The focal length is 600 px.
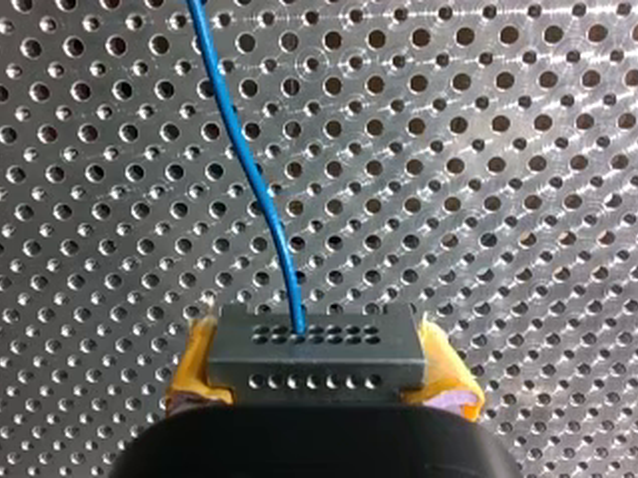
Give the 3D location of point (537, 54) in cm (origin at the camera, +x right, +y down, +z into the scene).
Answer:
(10.1, -8.5, 28.3)

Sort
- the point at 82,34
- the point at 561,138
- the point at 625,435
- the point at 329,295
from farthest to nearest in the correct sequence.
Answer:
the point at 625,435, the point at 329,295, the point at 561,138, the point at 82,34

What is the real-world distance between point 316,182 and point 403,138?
0.159 ft

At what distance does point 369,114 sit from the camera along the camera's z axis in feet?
0.961

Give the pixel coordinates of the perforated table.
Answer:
[531,200]

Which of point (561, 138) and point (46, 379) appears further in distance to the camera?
point (46, 379)

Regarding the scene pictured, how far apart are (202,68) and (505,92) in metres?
0.144

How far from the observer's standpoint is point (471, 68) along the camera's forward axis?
28.5 cm

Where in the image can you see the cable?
(252,170)

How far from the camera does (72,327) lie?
0.337 meters

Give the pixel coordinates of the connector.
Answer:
(316,351)

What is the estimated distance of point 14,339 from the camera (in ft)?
1.112

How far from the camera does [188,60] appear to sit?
0.284m

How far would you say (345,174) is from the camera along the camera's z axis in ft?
0.996

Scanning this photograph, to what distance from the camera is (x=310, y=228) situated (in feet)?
1.033

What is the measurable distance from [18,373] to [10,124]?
0.482 ft

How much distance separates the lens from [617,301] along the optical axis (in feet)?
1.081

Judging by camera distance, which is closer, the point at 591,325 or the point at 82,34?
the point at 82,34

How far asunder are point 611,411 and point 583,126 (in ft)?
0.565

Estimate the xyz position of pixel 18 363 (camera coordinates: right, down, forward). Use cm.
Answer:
(-17.4, 7.2, 34.4)
